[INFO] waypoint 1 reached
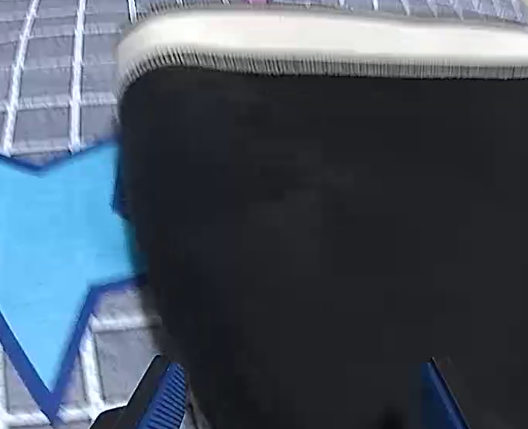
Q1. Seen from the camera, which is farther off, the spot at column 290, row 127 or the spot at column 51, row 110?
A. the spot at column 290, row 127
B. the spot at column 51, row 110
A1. B.

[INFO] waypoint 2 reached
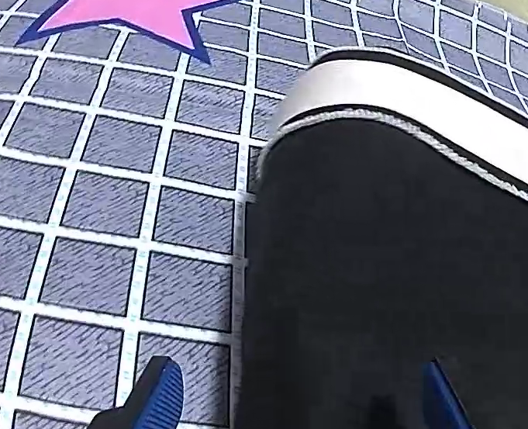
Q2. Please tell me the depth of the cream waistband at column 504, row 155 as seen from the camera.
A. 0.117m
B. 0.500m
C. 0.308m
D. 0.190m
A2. D.

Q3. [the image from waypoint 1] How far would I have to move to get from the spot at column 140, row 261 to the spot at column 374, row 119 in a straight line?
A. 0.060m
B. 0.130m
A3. B.

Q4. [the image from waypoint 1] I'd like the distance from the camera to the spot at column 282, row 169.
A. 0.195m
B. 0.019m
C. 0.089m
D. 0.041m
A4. A.

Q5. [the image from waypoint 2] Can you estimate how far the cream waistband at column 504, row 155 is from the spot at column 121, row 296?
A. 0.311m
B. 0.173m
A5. B.

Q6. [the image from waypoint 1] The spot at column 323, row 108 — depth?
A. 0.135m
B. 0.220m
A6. B.

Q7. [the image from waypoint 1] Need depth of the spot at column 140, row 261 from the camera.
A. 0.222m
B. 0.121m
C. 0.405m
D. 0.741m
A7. A.

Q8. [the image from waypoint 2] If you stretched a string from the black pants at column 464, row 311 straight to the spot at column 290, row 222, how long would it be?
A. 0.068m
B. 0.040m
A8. A.

